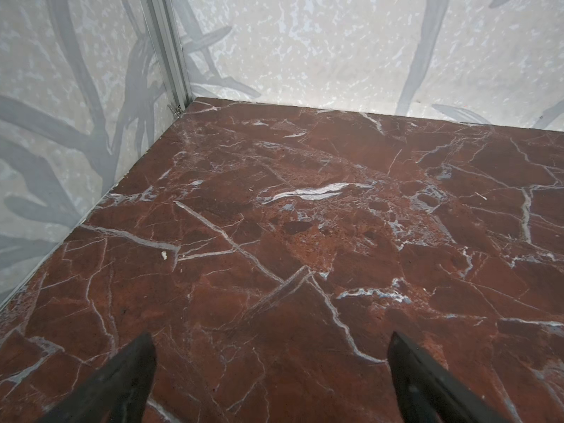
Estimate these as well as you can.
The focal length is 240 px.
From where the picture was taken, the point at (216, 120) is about thirty-six centimetres away.
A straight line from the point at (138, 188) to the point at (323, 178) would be twenty-one centimetres long.
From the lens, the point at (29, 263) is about twenty-four centimetres away.
